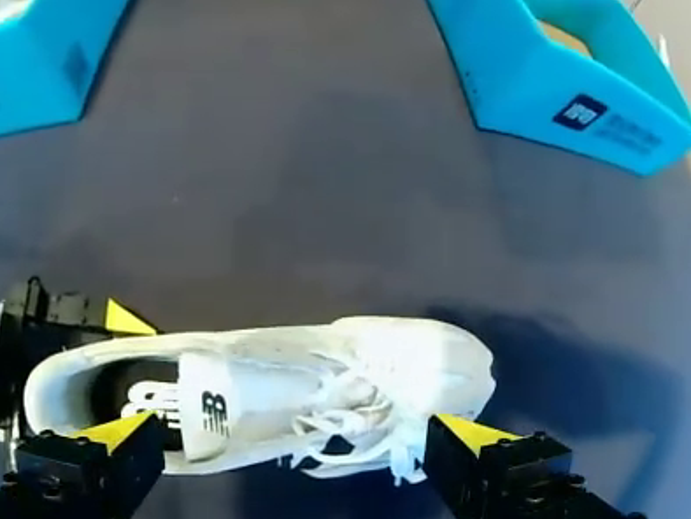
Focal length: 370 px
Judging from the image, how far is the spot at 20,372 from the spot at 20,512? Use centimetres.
18.2 centimetres
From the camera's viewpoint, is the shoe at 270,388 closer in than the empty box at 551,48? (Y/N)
Y
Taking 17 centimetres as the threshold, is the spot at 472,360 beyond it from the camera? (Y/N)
Y
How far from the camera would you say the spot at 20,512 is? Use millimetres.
38 millimetres
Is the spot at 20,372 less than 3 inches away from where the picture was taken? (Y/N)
N
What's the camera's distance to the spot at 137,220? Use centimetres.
26.3 centimetres
